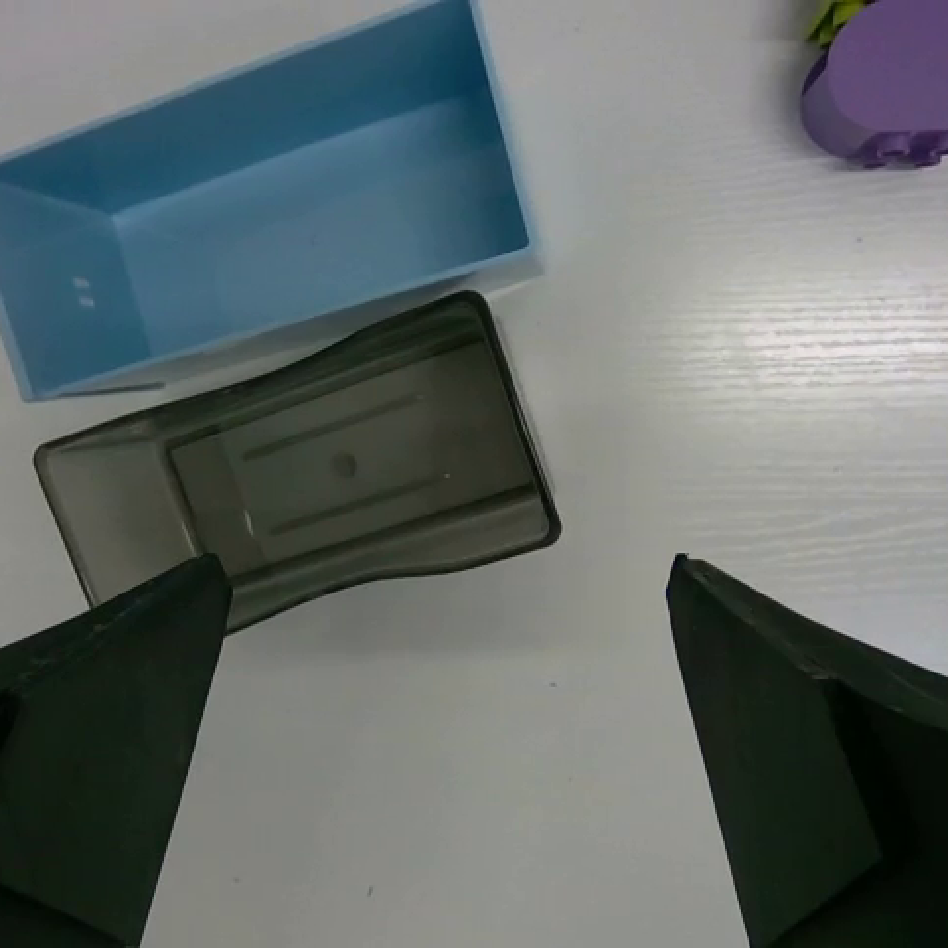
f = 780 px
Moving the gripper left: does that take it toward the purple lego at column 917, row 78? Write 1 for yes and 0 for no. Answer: 0
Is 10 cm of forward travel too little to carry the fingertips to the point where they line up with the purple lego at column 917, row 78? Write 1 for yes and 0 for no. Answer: 1
